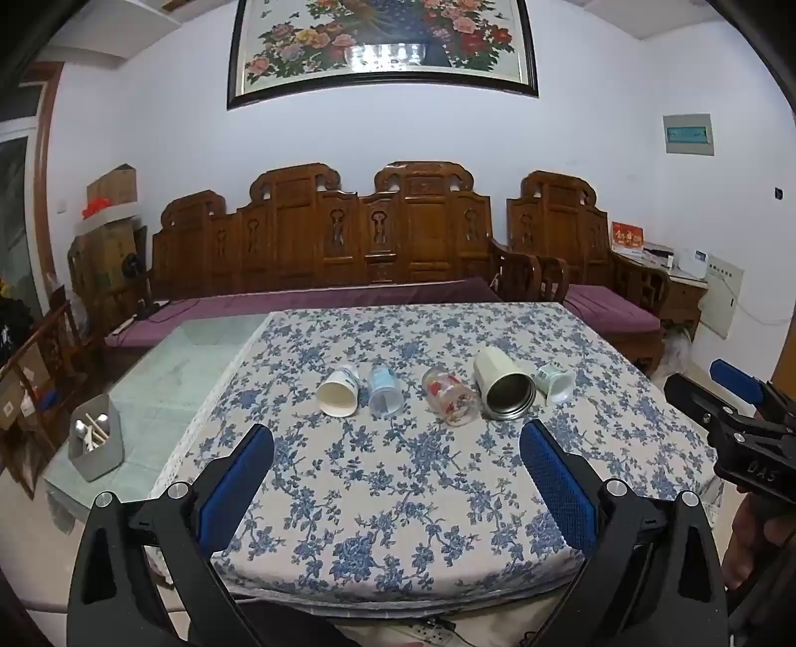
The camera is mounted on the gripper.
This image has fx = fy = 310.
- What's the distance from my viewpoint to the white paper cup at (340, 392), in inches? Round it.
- 19in
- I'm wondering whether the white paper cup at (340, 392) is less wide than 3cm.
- no
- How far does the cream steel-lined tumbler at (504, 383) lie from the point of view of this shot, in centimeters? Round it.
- 49cm
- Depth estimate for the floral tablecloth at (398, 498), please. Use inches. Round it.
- 14in
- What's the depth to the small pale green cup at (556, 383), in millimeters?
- 495mm
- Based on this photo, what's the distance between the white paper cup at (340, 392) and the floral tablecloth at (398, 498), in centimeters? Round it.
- 20cm
